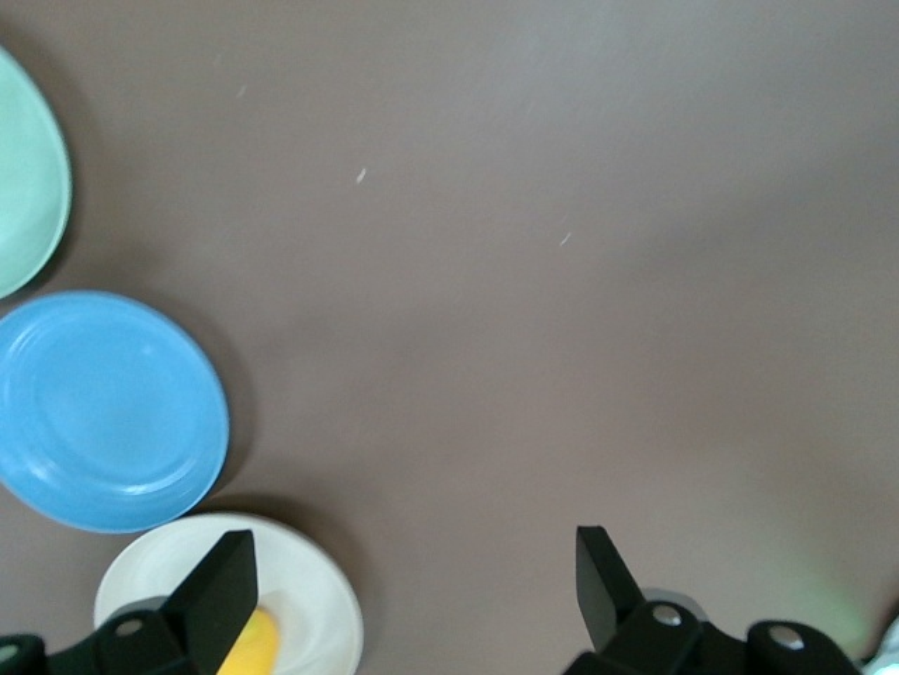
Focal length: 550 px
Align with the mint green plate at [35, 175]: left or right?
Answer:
left
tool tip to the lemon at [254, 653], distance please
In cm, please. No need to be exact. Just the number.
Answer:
37
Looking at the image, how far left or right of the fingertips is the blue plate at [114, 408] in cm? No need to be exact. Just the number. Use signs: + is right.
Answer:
-26
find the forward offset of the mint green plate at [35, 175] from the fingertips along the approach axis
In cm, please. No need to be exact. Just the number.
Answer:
25
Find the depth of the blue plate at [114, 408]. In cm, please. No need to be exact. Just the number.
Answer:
43
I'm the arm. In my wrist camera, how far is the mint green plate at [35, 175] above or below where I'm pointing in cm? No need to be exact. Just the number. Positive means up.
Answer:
15
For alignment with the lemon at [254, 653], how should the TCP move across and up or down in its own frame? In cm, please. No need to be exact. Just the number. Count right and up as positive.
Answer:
[-15, -23]
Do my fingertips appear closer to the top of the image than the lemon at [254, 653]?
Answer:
yes
